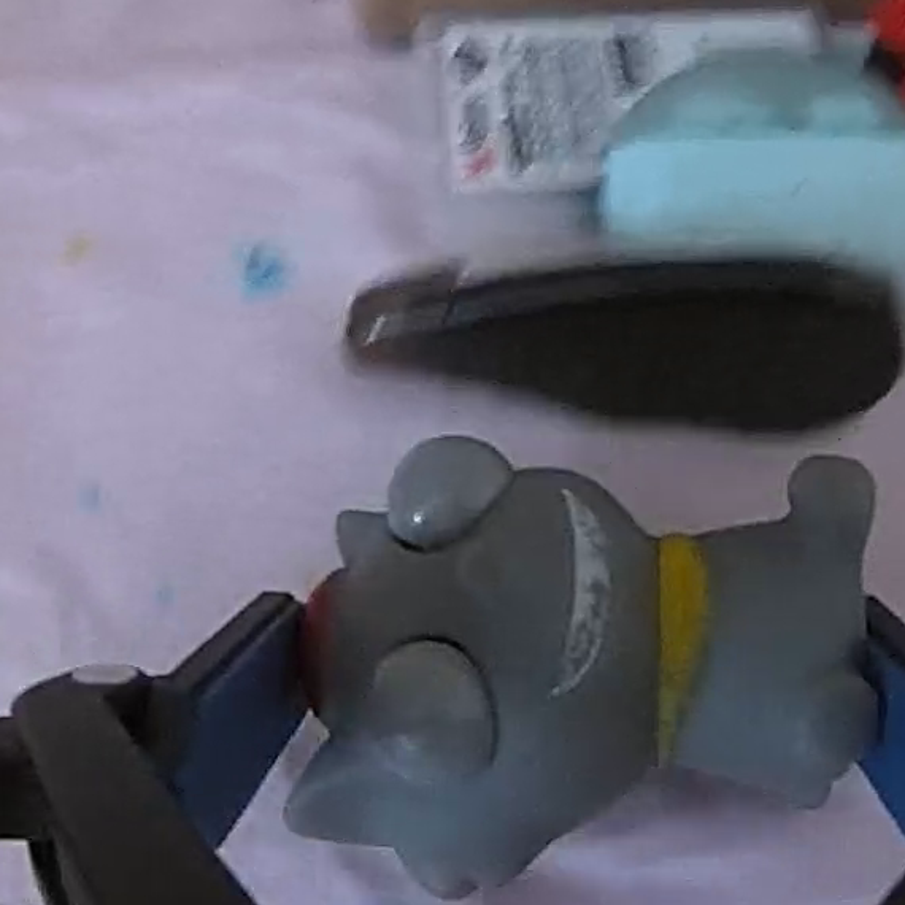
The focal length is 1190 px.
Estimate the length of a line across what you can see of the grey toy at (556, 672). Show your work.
Real size ≈ 6.4 cm
Opposite edges: (305, 659), (873, 689)
Apparent size = √((873 - 305)² + (689 - 659)²) = 569 px
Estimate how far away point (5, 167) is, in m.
0.217
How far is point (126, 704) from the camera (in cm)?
10.0
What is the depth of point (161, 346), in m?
0.196
